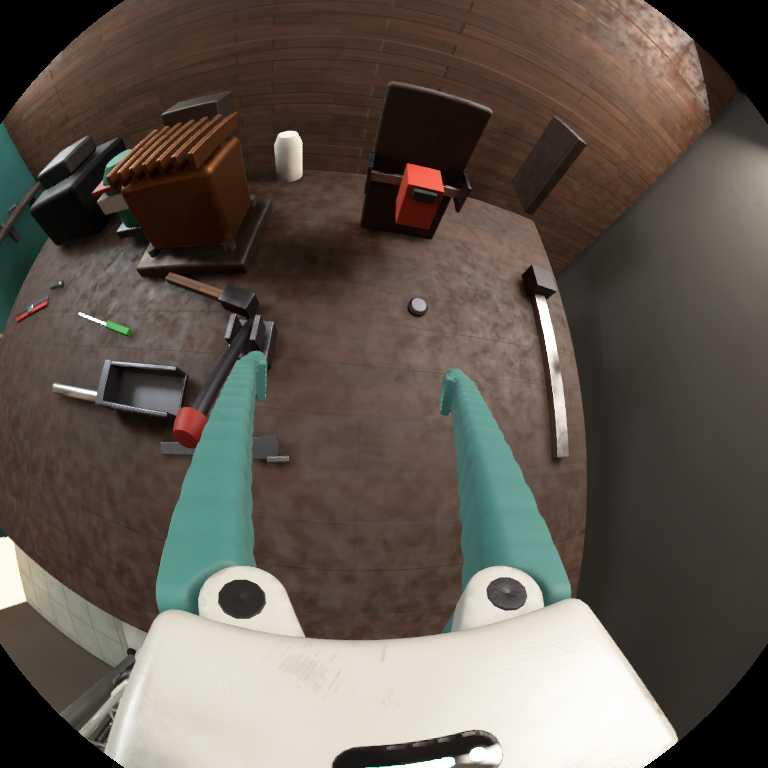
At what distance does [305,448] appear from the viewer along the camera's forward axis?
1.918 feet

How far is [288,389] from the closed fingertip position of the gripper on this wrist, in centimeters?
36.4

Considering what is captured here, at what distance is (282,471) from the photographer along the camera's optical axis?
0.56 m

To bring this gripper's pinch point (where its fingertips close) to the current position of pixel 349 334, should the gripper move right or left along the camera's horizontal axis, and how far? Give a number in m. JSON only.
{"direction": "left", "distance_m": 0.054}

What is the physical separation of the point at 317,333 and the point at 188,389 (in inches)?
13.97

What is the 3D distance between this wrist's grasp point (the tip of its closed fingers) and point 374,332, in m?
0.41

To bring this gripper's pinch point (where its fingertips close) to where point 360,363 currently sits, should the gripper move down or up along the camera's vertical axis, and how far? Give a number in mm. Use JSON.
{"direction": "up", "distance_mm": 45}

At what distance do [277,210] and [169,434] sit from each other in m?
0.75

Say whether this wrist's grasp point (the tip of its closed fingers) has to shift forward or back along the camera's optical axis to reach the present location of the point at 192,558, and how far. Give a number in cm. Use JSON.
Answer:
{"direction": "back", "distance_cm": 25.7}

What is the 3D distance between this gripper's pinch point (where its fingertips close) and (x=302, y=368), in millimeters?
369

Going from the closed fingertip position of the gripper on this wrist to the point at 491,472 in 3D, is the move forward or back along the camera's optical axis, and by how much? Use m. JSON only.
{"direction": "back", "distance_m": 0.198}

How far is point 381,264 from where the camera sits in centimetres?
75.7

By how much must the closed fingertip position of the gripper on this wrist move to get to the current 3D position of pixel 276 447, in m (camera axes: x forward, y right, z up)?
(0.260, -0.200, -0.141)

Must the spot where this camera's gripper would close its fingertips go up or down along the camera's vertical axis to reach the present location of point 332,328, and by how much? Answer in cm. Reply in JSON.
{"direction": "up", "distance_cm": 13.3}

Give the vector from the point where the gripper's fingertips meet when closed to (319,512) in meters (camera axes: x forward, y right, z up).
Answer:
(0.249, -0.108, -0.282)

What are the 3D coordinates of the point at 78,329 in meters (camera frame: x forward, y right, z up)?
(0.515, -1.024, 0.183)

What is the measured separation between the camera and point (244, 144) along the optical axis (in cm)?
93.7

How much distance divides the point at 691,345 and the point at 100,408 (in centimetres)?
236.7

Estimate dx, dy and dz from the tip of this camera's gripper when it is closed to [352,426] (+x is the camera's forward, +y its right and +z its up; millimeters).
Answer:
(316, -39, -99)

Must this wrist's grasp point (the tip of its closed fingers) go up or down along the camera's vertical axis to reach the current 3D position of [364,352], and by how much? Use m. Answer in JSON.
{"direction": "up", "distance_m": 0.072}
